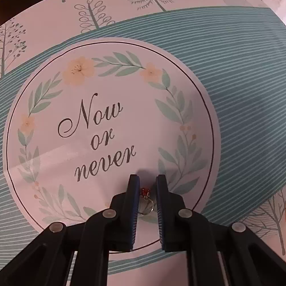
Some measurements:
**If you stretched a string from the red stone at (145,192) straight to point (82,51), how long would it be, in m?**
Roughly 0.144m

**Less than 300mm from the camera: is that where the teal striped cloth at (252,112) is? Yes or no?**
Yes

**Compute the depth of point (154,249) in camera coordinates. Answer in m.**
Roughly 0.123m

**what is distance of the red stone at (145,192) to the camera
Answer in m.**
Roughly 0.130m

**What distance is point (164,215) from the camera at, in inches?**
Roughly 3.2in

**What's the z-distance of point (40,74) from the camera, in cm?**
Roughly 14.6cm

